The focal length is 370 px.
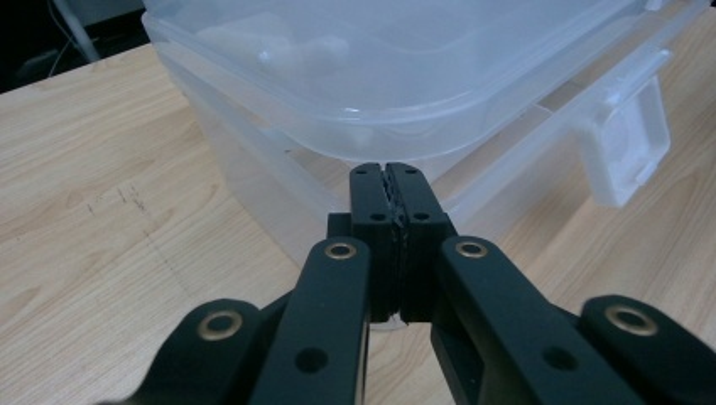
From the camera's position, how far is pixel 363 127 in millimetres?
118

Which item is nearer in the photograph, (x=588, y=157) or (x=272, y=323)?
(x=272, y=323)

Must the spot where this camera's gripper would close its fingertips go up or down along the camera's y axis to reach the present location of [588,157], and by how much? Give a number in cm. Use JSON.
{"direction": "up", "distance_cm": 2.5}

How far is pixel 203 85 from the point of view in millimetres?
178

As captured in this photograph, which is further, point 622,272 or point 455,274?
point 622,272

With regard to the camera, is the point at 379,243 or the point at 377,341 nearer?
the point at 379,243

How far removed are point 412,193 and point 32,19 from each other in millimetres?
2006

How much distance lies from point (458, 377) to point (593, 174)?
160 millimetres

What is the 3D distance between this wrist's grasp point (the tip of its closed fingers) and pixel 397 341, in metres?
0.11

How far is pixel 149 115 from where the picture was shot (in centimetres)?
31.5

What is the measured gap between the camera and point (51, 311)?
0.662ft

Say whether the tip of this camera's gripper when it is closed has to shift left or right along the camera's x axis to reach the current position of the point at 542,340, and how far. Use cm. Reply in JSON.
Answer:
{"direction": "right", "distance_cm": 1.8}

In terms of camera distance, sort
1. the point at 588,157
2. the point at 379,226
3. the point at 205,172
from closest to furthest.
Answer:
1. the point at 379,226
2. the point at 588,157
3. the point at 205,172

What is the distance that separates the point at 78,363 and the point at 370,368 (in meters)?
0.15

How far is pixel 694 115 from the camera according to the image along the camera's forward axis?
0.32 m

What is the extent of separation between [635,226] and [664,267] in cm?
3.0

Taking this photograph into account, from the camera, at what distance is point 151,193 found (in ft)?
0.85

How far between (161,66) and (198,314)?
382 millimetres

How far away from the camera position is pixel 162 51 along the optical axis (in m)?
0.19

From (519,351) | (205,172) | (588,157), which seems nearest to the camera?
(519,351)

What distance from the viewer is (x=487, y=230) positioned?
0.22 m

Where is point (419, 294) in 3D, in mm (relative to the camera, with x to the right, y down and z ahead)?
(15, 22, 90)

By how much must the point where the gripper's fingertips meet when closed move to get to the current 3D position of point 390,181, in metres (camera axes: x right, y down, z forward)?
(0.000, -0.009, 0.001)

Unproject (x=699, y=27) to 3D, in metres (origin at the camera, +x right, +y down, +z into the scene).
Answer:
(0.393, -0.201, 0.420)

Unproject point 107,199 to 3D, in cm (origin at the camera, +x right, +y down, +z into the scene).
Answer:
(-17.5, -0.2, 25.4)

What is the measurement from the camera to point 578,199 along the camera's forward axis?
0.25m

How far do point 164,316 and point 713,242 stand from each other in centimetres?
33.3
